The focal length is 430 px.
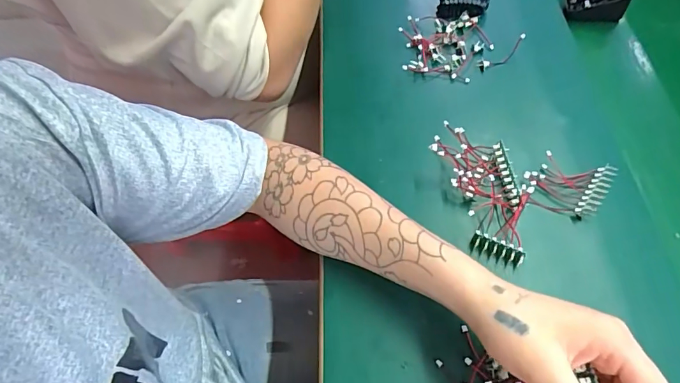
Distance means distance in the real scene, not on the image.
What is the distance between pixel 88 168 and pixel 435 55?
385 mm

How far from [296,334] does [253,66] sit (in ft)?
1.007

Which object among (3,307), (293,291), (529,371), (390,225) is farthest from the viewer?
(293,291)

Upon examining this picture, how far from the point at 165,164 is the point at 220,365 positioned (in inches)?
10.35

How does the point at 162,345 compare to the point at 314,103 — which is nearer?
the point at 162,345

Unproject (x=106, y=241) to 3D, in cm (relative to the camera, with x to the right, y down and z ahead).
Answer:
(-14.1, 3.0, 25.8)

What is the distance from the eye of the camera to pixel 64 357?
0.724ft

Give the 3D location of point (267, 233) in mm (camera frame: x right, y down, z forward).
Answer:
(-177, 104, 1049)

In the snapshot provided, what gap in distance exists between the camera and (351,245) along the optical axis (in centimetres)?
33.7

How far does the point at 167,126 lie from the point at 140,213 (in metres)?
0.062

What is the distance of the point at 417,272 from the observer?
307 millimetres

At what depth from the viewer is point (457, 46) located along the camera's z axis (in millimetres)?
496

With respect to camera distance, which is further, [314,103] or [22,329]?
[314,103]

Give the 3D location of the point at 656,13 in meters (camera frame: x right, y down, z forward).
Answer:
(0.378, -0.213, 0.511)

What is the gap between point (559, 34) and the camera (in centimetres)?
53.5

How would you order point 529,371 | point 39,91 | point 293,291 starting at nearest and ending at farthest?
point 39,91
point 529,371
point 293,291

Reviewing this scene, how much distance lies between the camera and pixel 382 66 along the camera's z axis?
50.3 centimetres

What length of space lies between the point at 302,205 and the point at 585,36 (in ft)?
1.418

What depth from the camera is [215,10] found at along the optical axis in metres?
0.413

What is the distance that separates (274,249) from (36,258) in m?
0.861

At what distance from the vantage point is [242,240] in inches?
41.81

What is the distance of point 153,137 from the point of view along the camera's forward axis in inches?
10.95

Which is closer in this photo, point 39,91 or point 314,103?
point 39,91
